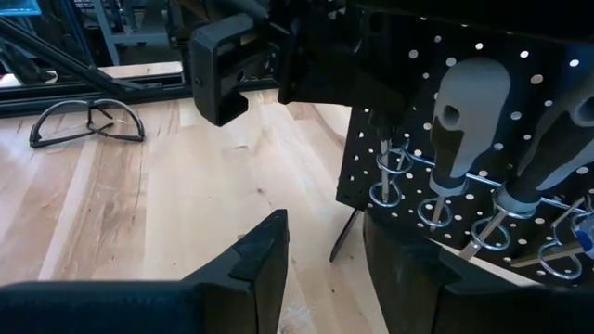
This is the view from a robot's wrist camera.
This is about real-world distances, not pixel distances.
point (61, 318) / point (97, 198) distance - 366 mm.
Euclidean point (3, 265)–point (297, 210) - 282 mm.
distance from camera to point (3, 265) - 273 mm.
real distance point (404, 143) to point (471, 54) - 73 mm.
